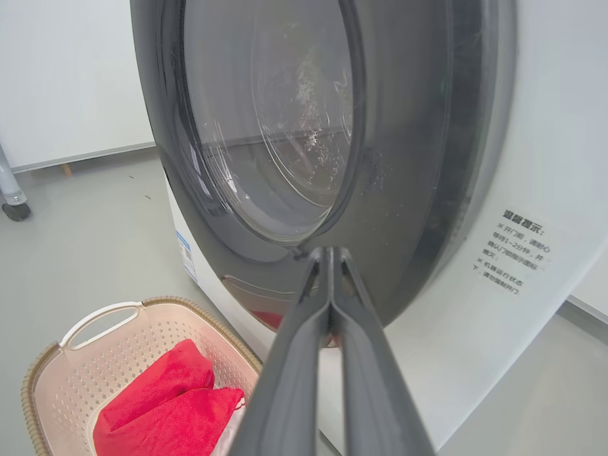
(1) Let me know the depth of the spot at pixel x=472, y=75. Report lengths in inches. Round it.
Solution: Approximately 5 in.
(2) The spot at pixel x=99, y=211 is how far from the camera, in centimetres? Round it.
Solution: It's roughly 98 cm from the lens.
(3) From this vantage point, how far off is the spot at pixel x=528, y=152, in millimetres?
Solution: The depth is 147 mm.
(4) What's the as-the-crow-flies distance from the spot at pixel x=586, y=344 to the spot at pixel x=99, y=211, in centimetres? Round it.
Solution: The distance is about 135 cm.
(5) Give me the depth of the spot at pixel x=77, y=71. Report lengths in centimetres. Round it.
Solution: 94 cm from the camera.
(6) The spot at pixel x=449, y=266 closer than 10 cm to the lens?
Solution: No.
